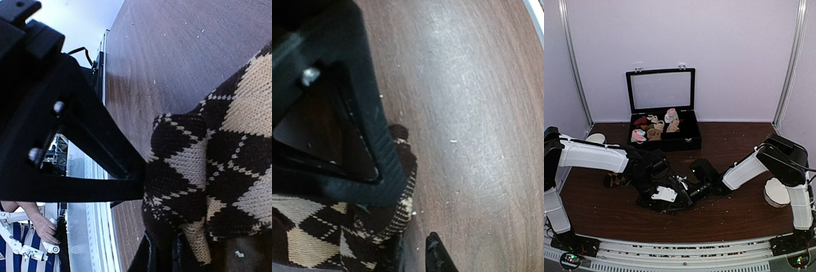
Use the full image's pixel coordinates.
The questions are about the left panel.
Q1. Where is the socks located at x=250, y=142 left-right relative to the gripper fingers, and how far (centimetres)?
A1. Right 3.3 centimetres

